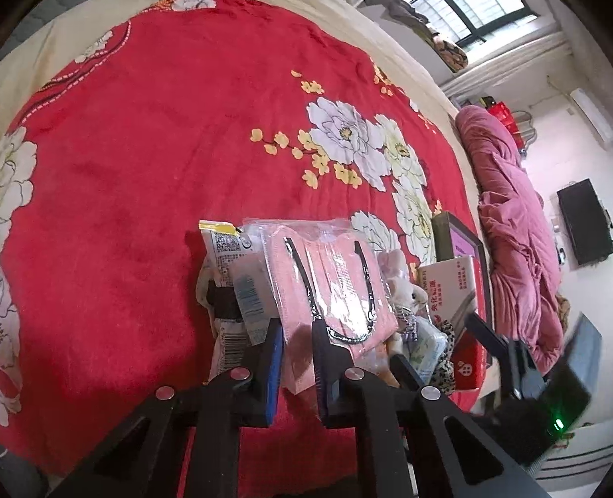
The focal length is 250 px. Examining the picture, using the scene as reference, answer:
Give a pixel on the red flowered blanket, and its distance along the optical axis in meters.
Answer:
[145, 180], 0.151 meters

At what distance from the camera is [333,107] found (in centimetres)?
33.4

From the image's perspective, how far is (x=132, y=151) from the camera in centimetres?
15.0

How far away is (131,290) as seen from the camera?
127 millimetres

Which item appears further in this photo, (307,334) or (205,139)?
(205,139)

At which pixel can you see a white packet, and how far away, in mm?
[253, 292], 125 mm

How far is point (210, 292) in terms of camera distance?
0.152 metres

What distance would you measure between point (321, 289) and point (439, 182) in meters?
0.505

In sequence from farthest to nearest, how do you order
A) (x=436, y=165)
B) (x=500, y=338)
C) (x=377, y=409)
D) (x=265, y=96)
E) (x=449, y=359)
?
1. (x=436, y=165)
2. (x=265, y=96)
3. (x=449, y=359)
4. (x=500, y=338)
5. (x=377, y=409)

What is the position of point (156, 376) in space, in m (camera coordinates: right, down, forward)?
(-0.095, 0.079, 0.119)

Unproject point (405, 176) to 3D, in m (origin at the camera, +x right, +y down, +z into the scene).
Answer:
(0.175, -0.129, 0.399)

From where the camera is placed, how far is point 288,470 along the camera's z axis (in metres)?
0.136

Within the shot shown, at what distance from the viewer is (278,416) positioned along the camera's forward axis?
15.2 cm

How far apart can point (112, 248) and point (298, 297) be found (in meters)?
0.127

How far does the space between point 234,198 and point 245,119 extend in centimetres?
10.0

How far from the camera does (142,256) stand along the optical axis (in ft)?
0.451

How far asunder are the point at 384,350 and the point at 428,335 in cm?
4.4

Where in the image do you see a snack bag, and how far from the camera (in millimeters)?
(221, 244), 147 millimeters

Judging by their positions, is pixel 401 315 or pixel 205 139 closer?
pixel 401 315

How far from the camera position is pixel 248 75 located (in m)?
0.250
